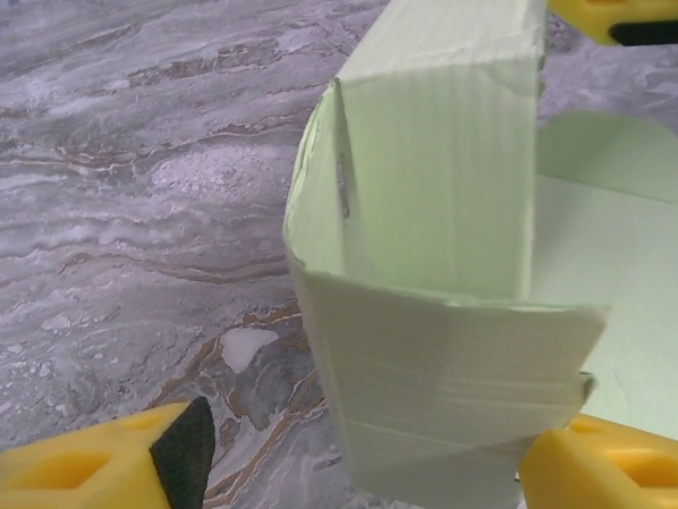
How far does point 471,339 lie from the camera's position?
0.062 meters

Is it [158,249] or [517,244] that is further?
[158,249]

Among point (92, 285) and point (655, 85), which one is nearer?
point (92, 285)

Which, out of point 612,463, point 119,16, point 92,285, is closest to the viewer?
point 612,463

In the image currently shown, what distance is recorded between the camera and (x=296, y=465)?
0.143m

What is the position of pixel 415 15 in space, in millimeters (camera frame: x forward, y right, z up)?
(102, 18, 55)

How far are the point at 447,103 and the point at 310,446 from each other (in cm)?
11.7

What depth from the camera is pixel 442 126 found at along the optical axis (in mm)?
82

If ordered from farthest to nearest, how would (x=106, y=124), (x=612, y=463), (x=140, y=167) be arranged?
(x=106, y=124) → (x=140, y=167) → (x=612, y=463)

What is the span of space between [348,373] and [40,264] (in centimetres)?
18.3

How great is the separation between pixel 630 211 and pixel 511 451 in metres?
0.184

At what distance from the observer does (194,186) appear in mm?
237

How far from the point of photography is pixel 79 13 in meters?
0.397

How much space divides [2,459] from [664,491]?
95 millimetres

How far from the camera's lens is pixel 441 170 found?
0.287 feet

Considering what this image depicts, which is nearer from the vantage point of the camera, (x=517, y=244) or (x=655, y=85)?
(x=517, y=244)

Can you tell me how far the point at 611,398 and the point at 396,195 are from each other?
12.7 centimetres

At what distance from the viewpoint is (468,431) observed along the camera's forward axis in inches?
3.13

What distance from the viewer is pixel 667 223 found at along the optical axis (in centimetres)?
20.9

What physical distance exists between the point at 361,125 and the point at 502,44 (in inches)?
1.14

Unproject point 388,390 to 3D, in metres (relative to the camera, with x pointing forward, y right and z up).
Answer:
(0.075, 0.008, -0.023)

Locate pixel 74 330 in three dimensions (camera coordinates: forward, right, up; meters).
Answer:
(0.176, -0.104, -0.030)

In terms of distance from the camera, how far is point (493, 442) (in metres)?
0.081
